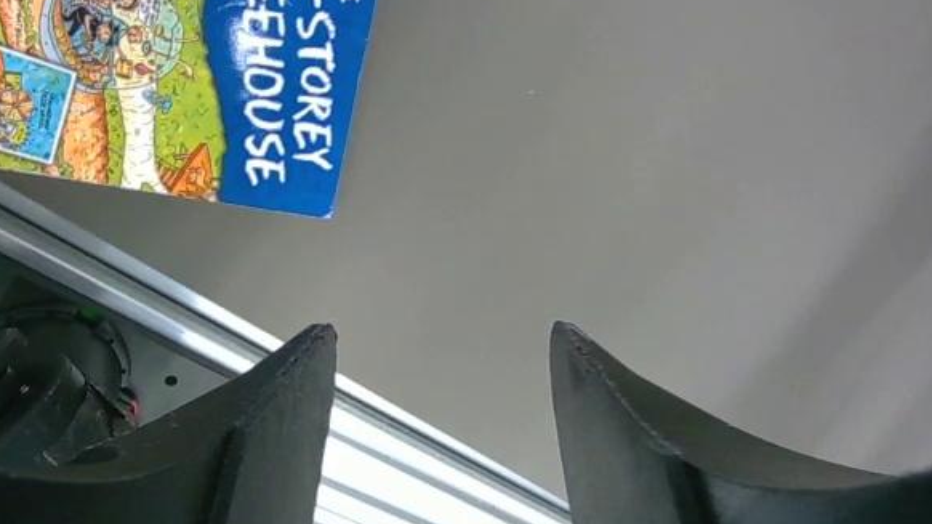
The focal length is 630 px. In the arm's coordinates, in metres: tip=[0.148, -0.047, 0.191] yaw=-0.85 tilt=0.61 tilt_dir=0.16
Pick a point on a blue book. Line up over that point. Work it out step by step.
Blue book: pixel (135, 31)
Where the gripper would land: (325, 185)
Gap right in the picture ~ -0.070 m
Gap up in the picture ~ 0.068 m
Picture right, in the arm's axes = (cos(yaw), sin(yaw)) = (cos(-0.85), sin(-0.85)) = (0.660, -0.751)
Picture up, in the arm's axes = (-sin(yaw), cos(yaw)) = (0.751, 0.660)
Move = gap right * picture right + gap up * picture up = -0.070 * (0.660, -0.751) + 0.068 * (0.751, 0.660) = (0.005, 0.097) m
Goal = tip + move = (0.148, -0.047) + (0.005, 0.097) = (0.153, 0.050) m
Distance to move = sqrt(0.005**2 + 0.097**2) = 0.097 m
Lined up to begin with (within 0.02 m)? 0.097 >= 0.02, so no
